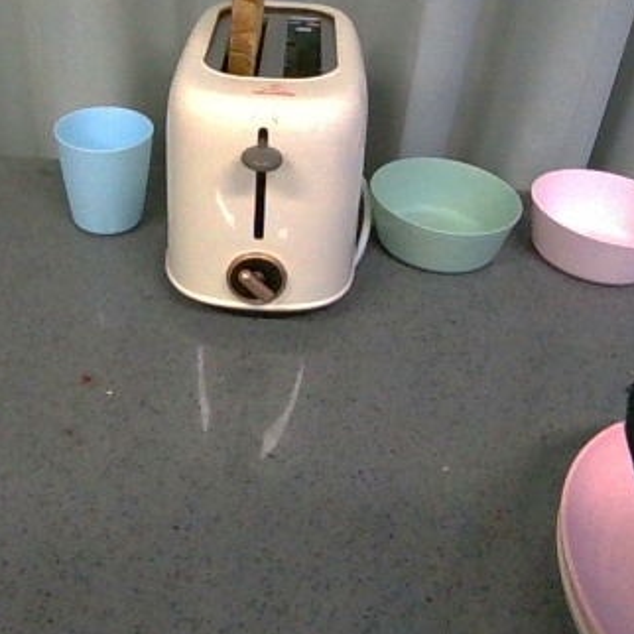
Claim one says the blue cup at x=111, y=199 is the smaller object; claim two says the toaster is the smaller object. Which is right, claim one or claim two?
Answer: Claim one.
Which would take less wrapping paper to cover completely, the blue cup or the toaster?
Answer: The blue cup.
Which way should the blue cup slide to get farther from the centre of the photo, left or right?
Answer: Left.
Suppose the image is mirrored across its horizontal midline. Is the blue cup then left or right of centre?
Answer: Left.
